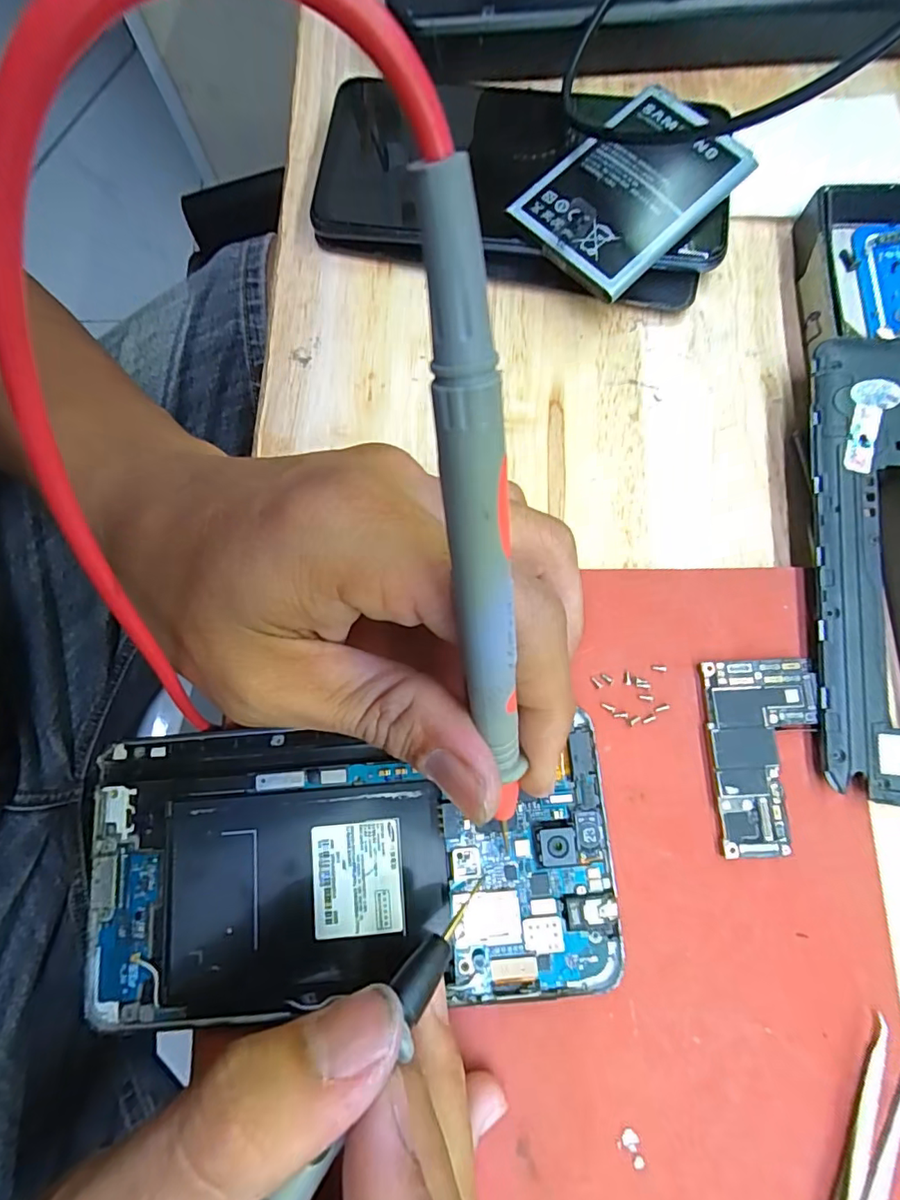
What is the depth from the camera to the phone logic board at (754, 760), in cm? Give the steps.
Edge pixels: (756, 660), (768, 858)
Real span parallel to the image plane ≈ 5.9 cm
Span in the image = √((768 − 756)² + (858 − 660)²) = 198 px
Focal length ≈ 520 px
Distance = focal length × real span / span in the image = 520 × 5.9 / 198 = 15.5 cm
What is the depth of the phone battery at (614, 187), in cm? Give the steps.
Edge pixels: (550, 260), (702, 120)
Real span parallel to the image plane ≈ 7.4 cm
Span in the image = √((702 − 550)² + (260 − 120)²) = 207 px
Distance = focal length × real span / span in the image = 520 × 7.4 / 207 = 18.6 cm
